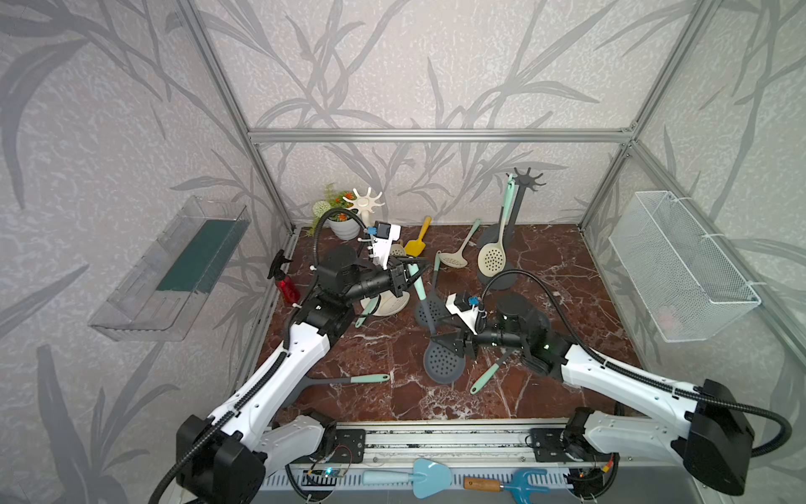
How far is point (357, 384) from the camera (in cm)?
84.7
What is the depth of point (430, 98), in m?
0.896
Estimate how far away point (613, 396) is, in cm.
50.4
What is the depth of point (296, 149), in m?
1.012
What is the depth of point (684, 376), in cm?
79.4
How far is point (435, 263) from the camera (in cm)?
109.0
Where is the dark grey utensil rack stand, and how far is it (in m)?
(505, 279), 0.628 m
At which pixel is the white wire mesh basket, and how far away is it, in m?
(698, 296), 0.618 m
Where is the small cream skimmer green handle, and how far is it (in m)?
(456, 259), 1.109 m
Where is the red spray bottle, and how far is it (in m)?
(283, 281), 0.946 m
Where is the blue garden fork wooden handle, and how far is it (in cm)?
(484, 484), 68.4 cm
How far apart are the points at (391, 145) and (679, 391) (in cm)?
91.8
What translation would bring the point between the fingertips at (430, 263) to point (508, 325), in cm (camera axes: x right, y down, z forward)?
14.6, 11.5, -7.6
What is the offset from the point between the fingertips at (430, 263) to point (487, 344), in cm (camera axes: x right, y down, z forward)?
11.7, 16.7, -2.2
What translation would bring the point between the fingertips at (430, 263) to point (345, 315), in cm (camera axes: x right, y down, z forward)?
-15.4, 8.9, -11.4
